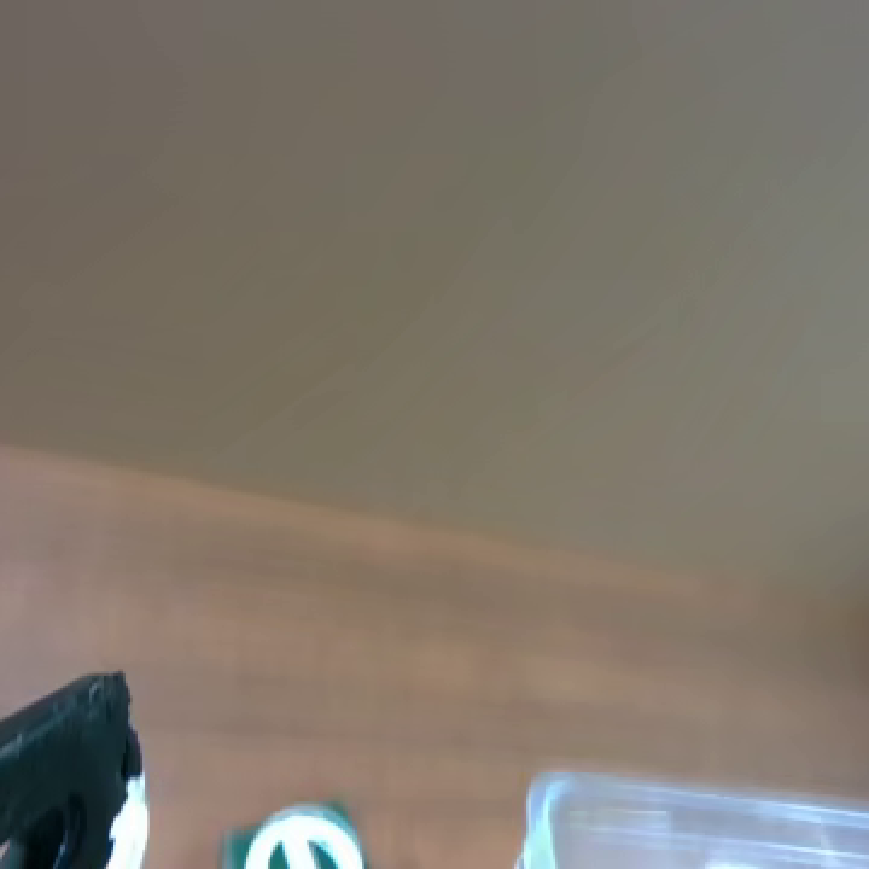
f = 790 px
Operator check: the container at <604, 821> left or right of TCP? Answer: My answer: right.
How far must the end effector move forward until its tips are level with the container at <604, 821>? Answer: Looks like 19.5 centimetres.
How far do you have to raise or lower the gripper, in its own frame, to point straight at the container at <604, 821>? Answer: Move the gripper 27.2 centimetres down.
